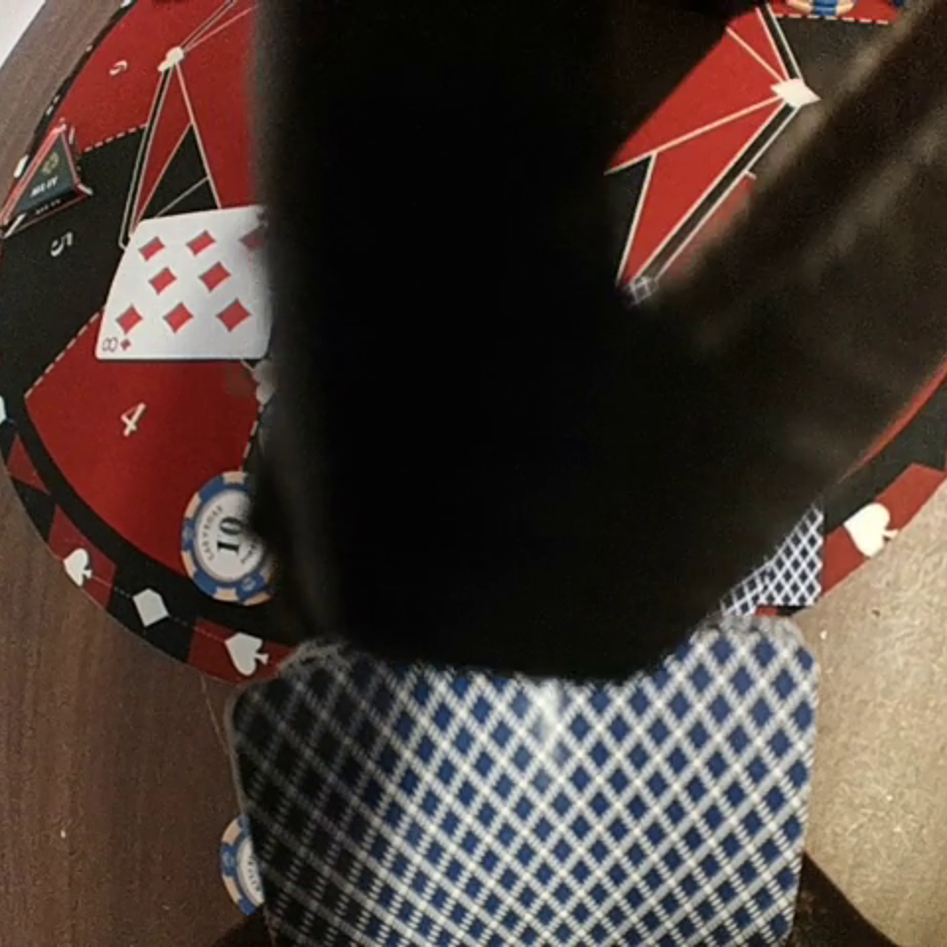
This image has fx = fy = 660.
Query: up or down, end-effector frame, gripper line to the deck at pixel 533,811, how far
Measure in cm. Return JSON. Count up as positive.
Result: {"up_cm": 3.2}
